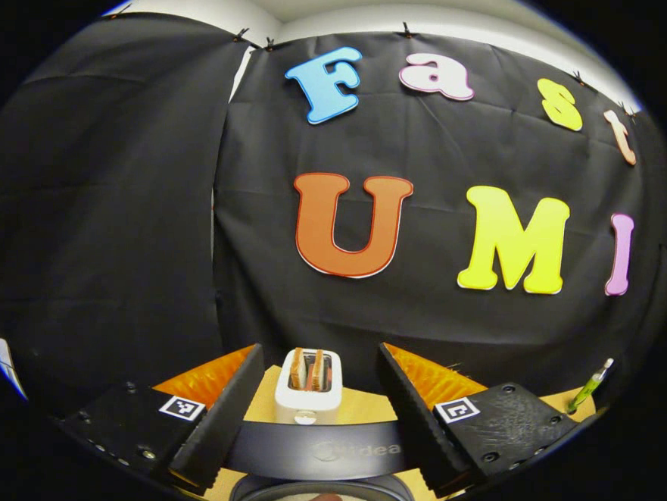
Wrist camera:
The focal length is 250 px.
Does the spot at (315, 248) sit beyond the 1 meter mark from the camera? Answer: no
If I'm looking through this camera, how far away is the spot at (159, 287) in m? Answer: 0.540 meters
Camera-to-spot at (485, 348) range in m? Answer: 0.503 meters
